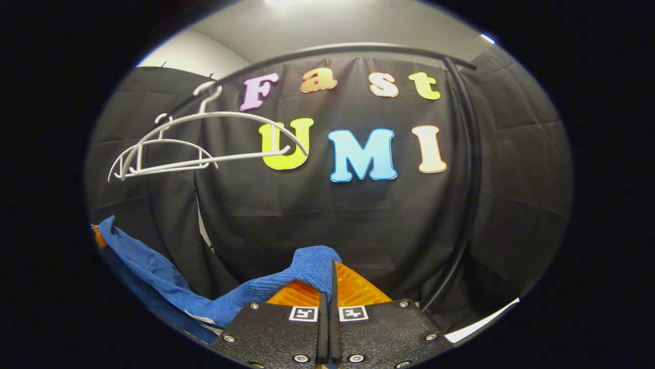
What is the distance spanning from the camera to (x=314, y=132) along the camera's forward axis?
0.80 m

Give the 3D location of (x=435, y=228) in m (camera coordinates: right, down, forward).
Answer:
(0.572, 0.242, 0.718)

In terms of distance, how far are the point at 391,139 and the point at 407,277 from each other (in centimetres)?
86.5

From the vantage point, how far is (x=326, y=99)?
794 millimetres

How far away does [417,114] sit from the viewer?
722 millimetres

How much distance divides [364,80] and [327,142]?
0.52 meters

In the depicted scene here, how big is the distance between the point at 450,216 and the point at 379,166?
0.51 meters

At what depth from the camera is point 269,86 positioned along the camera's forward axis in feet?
2.72

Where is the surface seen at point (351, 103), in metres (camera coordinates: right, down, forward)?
(0.124, -0.520, 0.778)

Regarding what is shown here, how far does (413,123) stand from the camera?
72.9 cm

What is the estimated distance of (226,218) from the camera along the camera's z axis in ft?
2.66

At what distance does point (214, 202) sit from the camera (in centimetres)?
82.1

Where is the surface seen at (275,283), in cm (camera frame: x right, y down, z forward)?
(-4.1, 8.2, 10.2)

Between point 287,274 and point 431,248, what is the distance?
0.91 meters

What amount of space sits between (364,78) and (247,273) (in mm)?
1536

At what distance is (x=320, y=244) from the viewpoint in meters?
0.77

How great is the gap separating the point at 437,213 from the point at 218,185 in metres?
1.24

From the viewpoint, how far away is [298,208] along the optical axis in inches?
30.97
